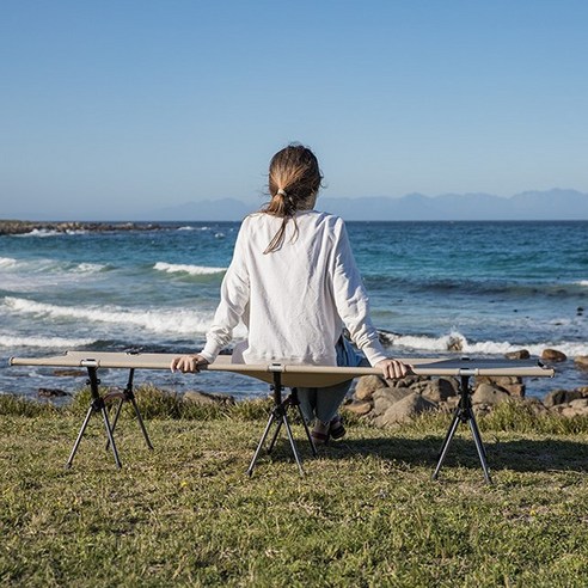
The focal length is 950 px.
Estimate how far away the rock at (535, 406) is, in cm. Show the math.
Edges: (525, 398), (545, 414)
Physical size ≈ 31.8 cm
Size in the image = √((545 − 525)² + (414 − 398)²) = 26 px
Distance from the camera = focal length × physical size ÷ size in the image = 950 × 31.8 ÷ 26 = 1161.9 cm
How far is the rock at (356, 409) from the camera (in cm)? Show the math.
Edges: (344, 407), (372, 405)
Physical size ≈ 35.6 cm
Size in the image = √((372 − 344)² + (407 − 405)²) = 28 px
Distance from the camera = focal length × physical size ÷ size in the image = 950 × 35.6 ÷ 28 = 1207.9 cm
